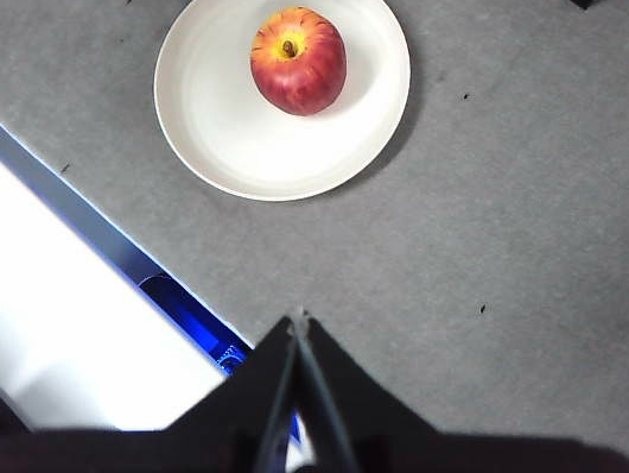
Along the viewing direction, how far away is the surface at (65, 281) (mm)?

It's 414 millimetres away.

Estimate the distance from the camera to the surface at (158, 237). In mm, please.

419 millimetres or so.

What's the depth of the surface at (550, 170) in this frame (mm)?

I'd estimate 405 millimetres.

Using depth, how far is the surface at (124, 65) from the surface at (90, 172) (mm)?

Approximately 98 millimetres.

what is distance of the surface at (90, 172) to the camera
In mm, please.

434 millimetres.

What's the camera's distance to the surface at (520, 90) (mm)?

419 millimetres from the camera.

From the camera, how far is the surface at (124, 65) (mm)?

452 millimetres.

